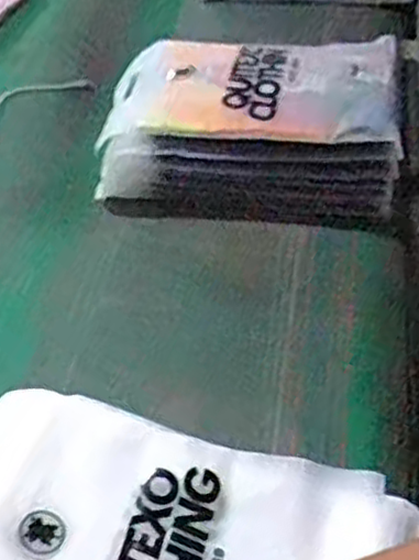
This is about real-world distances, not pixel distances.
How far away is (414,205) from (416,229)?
30mm

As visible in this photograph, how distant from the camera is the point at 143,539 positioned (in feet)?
1.987

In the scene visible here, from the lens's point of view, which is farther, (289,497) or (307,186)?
(307,186)

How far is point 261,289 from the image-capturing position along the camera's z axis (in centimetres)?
85.1

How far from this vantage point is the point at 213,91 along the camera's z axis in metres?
0.924

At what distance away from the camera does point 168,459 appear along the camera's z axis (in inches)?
25.92

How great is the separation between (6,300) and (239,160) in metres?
0.314

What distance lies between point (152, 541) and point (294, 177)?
47.2 cm

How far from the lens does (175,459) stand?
65.9cm

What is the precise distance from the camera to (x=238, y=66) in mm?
966

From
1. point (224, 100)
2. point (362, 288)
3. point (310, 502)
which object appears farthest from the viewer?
point (224, 100)

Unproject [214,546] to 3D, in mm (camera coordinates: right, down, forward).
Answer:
(5, 216, 611)

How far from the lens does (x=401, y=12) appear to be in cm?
129.7

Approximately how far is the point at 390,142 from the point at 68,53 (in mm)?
636

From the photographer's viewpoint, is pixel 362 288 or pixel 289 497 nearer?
pixel 289 497

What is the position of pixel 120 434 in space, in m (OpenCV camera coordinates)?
(-0.079, 0.137, 0.670)

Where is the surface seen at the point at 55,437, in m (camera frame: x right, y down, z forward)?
(-0.136, 0.139, 0.663)

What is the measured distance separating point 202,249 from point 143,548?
1.204 ft

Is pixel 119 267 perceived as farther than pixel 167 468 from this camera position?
Yes

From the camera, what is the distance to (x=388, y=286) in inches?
32.96

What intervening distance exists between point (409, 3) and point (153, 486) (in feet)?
3.089

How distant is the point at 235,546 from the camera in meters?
0.611

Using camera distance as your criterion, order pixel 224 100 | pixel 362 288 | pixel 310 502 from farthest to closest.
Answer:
1. pixel 224 100
2. pixel 362 288
3. pixel 310 502
